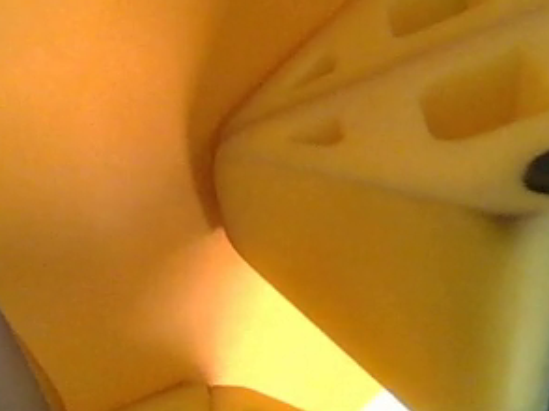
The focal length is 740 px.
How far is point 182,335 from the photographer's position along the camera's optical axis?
0.088 m

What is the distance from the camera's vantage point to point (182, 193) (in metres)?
0.081

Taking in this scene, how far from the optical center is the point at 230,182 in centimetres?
7.9

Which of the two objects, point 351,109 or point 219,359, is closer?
point 351,109

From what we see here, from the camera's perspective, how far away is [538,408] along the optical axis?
2.52 inches

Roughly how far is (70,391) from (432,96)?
4.8 centimetres

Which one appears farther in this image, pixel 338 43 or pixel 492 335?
pixel 338 43

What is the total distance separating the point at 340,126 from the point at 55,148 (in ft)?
0.088

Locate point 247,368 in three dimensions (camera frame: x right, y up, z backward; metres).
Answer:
(-0.004, -0.021, -0.098)

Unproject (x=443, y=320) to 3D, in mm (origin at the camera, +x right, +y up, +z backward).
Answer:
(14, -9, -62)

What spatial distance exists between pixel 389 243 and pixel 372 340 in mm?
14

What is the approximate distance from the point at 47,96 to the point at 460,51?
0.038m

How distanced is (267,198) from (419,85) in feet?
0.060

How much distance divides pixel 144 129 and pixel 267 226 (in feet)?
0.053

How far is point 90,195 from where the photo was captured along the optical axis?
2.84 inches

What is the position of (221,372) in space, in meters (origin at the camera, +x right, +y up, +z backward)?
(-0.007, -0.021, -0.095)

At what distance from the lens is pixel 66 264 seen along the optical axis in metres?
0.073

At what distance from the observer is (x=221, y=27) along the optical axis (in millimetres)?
78

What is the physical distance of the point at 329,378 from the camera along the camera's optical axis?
0.113 m

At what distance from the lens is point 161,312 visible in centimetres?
8.4
